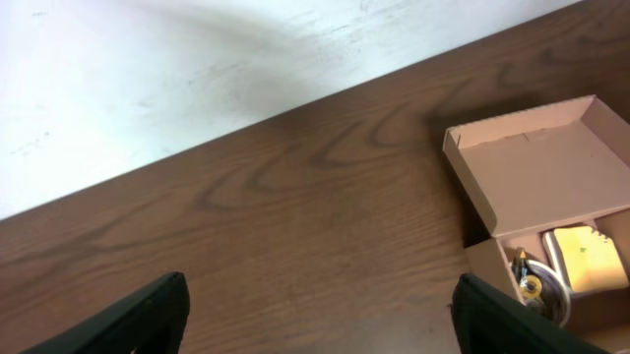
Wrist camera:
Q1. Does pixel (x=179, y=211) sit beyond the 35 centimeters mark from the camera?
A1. yep

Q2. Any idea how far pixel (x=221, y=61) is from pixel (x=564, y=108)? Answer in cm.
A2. ~44.3 centimeters

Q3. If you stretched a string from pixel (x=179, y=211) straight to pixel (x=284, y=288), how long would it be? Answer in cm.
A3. ~20.7 centimeters

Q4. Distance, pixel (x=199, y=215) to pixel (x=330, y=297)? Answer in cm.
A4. ~23.6 centimeters

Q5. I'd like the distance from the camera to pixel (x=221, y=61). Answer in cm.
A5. ~40.0 centimeters

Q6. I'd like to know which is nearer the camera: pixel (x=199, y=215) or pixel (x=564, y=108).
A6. pixel (x=564, y=108)

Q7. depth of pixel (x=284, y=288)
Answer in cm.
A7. ~45.3 centimeters

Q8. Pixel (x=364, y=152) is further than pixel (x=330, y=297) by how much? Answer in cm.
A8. ~6.7 centimeters

